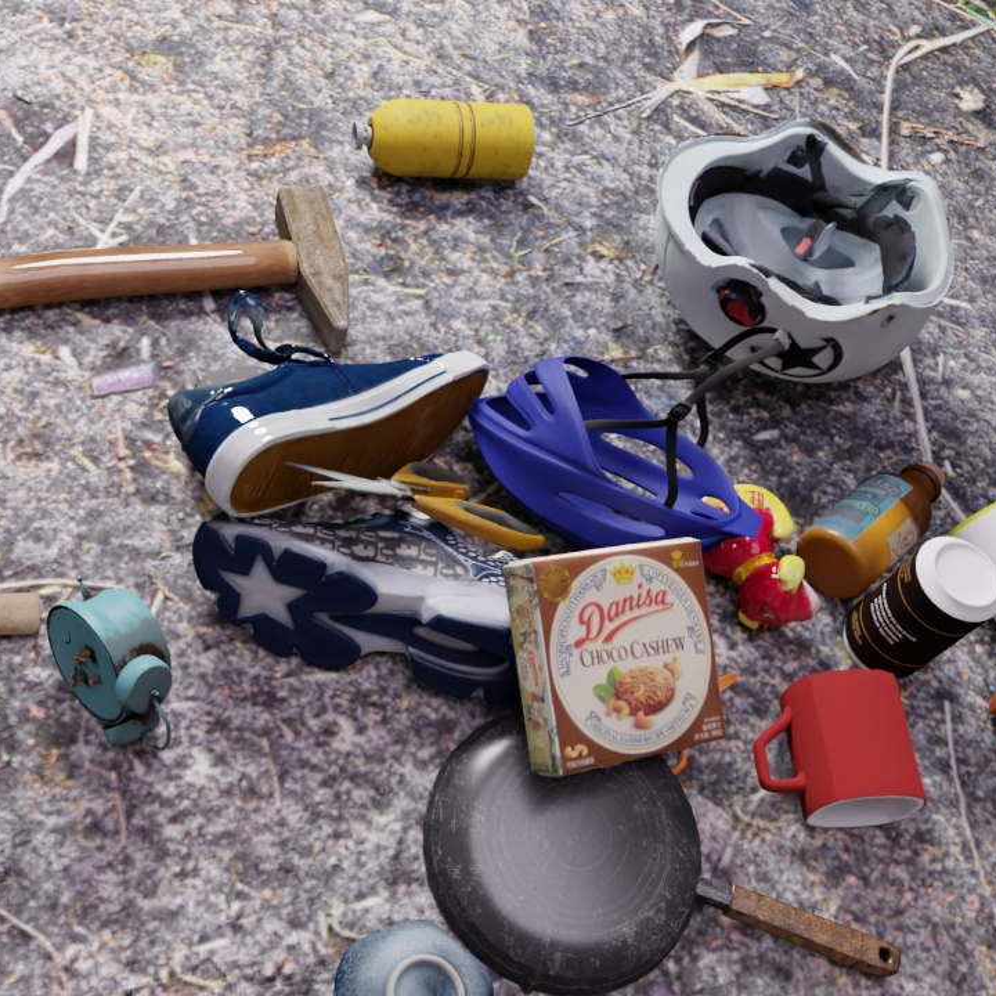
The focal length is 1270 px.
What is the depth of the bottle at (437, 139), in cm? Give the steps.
Edge pixels: (364, 136), (534, 144)
Actual span parallel to the image plane ≈ 15.9 cm
Apparent span = sqrt((534 - 364)^2 + (144 - 136)^2) = 170 px
Depth = focal length * actual span / apparent span = 1270 * 15.9 / 170 = 118.8 cm
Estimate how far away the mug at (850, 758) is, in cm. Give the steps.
Edge pixels: (753, 750), (914, 750)
Actual span parallel to the image plane ≈ 12.0 cm
Apparent span = 914 - 753 = 161 px
Depth = focal length * actual span / apparent span = 1270 * 12.0 / 161 = 94.7 cm
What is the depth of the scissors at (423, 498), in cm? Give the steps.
Edge pixels: (289, 464), (541, 549)
Actual span parallel to the image plane ≈ 19.3 cm
Apparent span = sqrt((541 - 289)^2 + (549 - 464)^2) = 266 px
Depth = focal length * actual span / apparent span = 1270 * 19.3 / 266 = 92.1 cm
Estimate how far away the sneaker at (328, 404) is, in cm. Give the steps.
Edge pixels: (167, 404), (473, 404)
Actual span parallel to the image plane ≈ 23.1 cm
Apparent span = 473 - 167 = 306 px
Depth = focal length * actual span / apparent span = 1270 * 23.1 / 306 = 95.9 cm
